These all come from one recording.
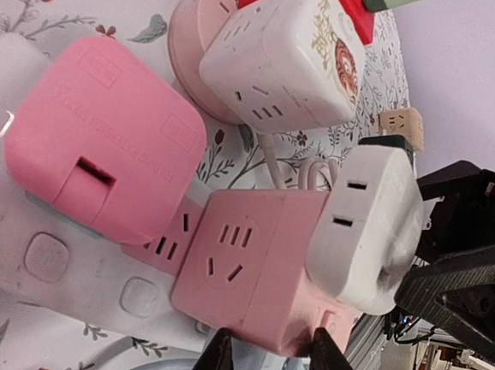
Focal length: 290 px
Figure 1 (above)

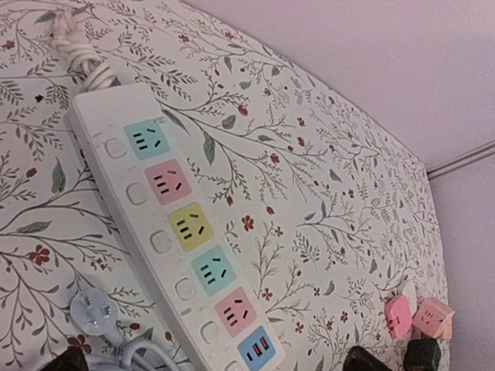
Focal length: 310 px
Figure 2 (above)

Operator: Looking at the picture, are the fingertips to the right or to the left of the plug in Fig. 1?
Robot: left
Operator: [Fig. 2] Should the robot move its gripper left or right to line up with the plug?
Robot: left
